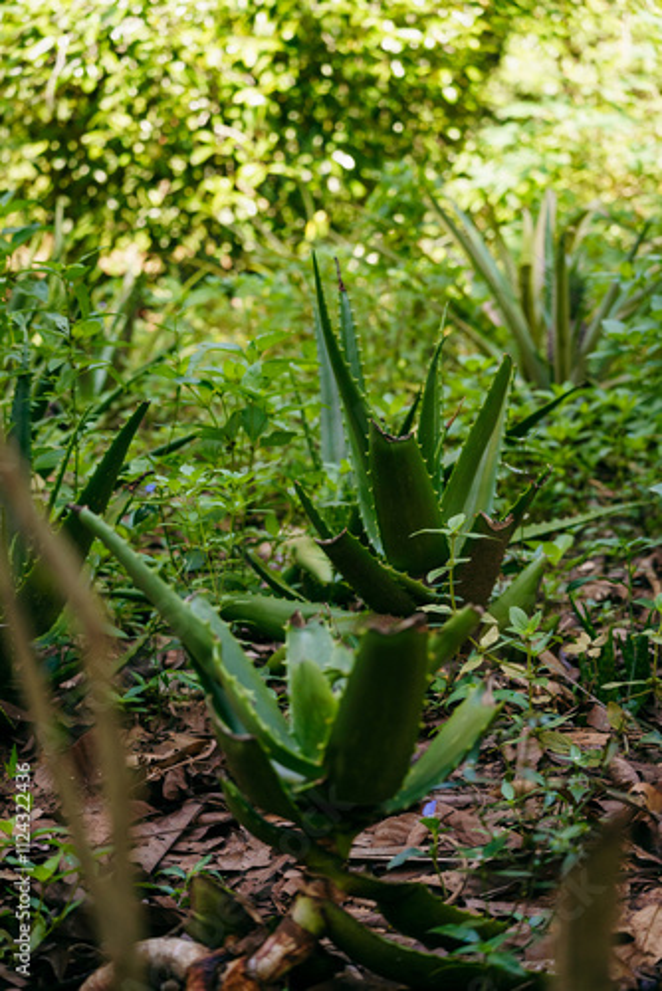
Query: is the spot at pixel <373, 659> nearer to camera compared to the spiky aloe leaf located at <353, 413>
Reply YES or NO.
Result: YES
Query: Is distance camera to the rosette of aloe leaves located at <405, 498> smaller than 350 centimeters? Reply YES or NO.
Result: YES
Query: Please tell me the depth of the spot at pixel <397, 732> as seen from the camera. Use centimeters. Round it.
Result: 145
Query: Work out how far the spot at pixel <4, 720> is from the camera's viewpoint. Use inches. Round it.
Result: 78
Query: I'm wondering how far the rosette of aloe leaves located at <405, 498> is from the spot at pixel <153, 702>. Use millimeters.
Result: 498
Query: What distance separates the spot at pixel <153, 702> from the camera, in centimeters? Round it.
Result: 208
